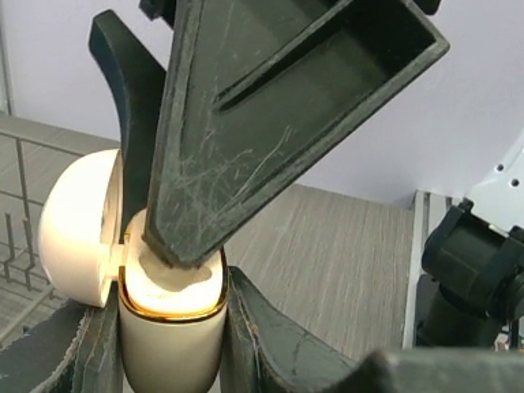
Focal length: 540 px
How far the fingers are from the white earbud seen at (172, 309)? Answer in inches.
1.9 inches
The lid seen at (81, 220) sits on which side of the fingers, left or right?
left
